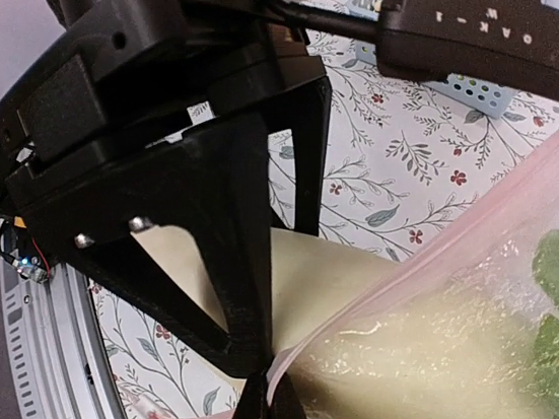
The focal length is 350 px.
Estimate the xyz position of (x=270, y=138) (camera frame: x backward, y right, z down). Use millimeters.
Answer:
(-364, -10, -76)

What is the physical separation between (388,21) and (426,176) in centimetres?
27.8

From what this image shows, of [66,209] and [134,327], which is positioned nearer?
[66,209]

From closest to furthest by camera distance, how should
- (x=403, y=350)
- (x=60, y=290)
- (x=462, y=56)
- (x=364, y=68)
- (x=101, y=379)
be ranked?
(x=462, y=56)
(x=403, y=350)
(x=101, y=379)
(x=60, y=290)
(x=364, y=68)

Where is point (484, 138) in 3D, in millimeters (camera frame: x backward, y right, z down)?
(-324, 222, -76)

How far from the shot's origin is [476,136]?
327 mm

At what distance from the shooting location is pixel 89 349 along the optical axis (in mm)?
284

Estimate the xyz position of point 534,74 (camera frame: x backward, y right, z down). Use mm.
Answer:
(-57, 55, -29)

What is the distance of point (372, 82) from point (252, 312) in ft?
1.202

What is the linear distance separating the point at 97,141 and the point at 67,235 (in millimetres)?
30

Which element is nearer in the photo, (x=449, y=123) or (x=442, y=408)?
(x=442, y=408)

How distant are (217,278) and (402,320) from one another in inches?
2.04

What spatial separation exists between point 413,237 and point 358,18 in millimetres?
247

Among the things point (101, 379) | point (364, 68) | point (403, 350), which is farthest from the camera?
point (364, 68)

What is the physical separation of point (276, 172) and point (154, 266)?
0.258m

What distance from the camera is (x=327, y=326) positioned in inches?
3.51

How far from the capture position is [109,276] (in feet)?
0.263

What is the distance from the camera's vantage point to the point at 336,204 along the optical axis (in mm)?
317

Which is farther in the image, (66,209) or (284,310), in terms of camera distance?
(284,310)

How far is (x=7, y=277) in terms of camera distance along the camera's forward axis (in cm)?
33.5

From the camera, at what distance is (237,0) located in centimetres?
6.8

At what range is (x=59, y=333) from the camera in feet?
0.967

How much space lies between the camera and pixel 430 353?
82 millimetres
